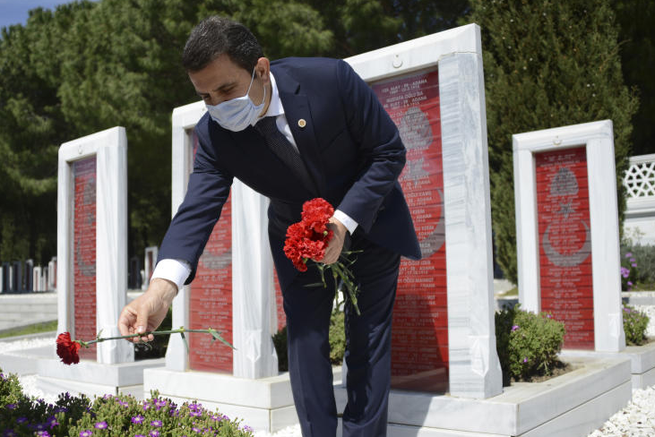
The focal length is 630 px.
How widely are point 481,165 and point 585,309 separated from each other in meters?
3.16

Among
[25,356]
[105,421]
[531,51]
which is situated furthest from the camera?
[531,51]

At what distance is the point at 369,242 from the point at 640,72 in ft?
52.5

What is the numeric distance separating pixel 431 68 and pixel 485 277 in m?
1.41

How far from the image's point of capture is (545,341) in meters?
4.52

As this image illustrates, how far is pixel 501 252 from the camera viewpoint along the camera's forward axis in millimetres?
11699

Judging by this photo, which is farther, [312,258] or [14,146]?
[14,146]

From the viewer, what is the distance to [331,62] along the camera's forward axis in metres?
2.67

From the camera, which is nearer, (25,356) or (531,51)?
(25,356)

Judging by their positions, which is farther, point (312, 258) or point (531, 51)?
point (531, 51)

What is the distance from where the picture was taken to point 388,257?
298 centimetres

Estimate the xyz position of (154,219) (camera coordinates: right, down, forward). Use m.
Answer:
(-7.16, 0.05, 25.91)

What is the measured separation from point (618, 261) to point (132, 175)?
53.4 feet

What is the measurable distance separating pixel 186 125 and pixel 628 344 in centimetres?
478

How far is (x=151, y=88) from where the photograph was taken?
53.6 feet

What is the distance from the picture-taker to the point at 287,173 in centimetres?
265

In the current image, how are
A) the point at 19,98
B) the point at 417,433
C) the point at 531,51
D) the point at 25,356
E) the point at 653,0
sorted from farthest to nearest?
the point at 19,98
the point at 653,0
the point at 531,51
the point at 25,356
the point at 417,433

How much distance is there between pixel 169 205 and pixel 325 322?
2256cm

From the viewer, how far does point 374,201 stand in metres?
2.53

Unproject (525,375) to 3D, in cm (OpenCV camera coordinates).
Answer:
(139, 111, 450)

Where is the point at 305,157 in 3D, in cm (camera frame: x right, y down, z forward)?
(-9, -25, 259)

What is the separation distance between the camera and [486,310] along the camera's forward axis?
12.6 ft

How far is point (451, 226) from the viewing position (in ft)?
13.0
